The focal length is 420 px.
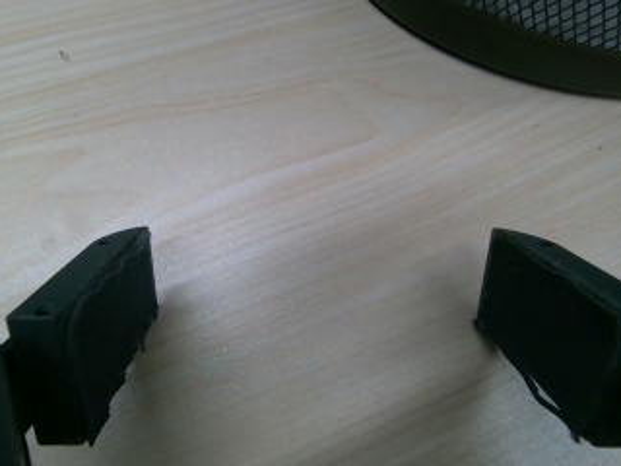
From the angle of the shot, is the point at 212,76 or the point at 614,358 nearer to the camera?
the point at 614,358

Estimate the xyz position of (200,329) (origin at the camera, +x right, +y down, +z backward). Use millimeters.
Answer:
(-28, 25, -106)

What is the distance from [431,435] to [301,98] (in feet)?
0.36

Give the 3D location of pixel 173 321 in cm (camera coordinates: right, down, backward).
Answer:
(-3.6, 2.3, -10.7)

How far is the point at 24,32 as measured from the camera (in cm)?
15.3

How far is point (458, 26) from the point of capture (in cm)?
16.0

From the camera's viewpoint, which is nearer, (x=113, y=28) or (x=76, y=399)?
(x=76, y=399)

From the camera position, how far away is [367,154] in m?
0.14

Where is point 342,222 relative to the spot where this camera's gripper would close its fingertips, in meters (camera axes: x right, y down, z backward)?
(0.007, -0.010, -0.013)

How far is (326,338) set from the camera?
10.8 cm

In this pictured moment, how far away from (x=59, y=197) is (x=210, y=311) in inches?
2.28

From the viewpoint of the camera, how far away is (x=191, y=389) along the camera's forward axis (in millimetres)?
99

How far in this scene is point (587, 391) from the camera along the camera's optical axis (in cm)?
6.9

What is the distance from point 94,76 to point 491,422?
6.38 inches

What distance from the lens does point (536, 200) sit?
0.14 metres

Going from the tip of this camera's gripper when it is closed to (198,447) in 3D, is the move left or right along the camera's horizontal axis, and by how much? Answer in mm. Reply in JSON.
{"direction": "left", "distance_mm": 28}

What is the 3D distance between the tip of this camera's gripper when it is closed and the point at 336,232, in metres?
0.01

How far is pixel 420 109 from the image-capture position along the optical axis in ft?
0.50

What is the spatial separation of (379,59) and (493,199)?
2.75 inches

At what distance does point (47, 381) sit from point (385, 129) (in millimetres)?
122

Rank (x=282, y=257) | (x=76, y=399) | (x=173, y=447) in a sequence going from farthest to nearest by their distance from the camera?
1. (x=282, y=257)
2. (x=173, y=447)
3. (x=76, y=399)

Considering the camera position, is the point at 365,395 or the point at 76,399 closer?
the point at 76,399

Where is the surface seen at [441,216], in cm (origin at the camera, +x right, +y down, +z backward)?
(3.9, -0.5, -13.0)

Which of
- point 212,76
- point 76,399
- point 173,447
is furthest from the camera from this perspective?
point 212,76

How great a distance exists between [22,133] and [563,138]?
7.16 inches

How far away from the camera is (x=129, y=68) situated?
148 millimetres

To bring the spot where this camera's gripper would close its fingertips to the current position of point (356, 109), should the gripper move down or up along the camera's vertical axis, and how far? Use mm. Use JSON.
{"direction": "up", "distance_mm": 50}
